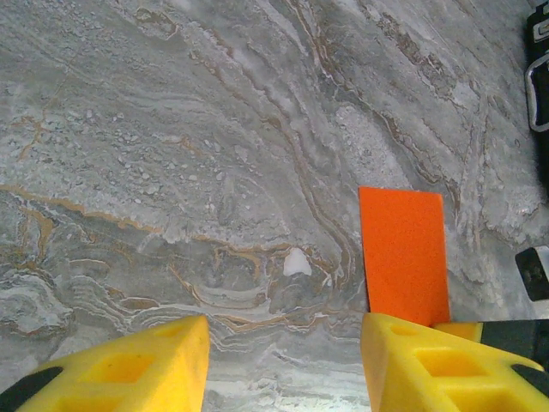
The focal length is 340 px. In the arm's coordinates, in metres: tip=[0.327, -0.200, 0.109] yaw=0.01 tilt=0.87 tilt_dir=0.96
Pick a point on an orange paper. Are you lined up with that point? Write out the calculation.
Orange paper: at (403, 221)
Spot straight below the gripper: (179, 310)
Error right in the picture: about 0.178 m
Error up in the picture: about 0.062 m
Picture right, in the arm's axes = (cos(yaw), sin(yaw)) = (cos(0.01), sin(0.01)) = (1.000, 0.010)
Picture up, in the arm's axes = (-sin(yaw), cos(yaw)) = (-0.010, 1.000)
Move = error right * picture right + error up * picture up = 0.178 * (1.000, 0.010) + 0.062 * (-0.010, 1.000) = (0.177, 0.064) m
New position = tip + move = (0.327, -0.200) + (0.177, 0.064) = (0.504, -0.136) m
Distance to move = sqrt(0.177^2 + 0.064^2) = 0.188 m
Lined up (within 0.02 m)? 0.188 >= 0.02, so no
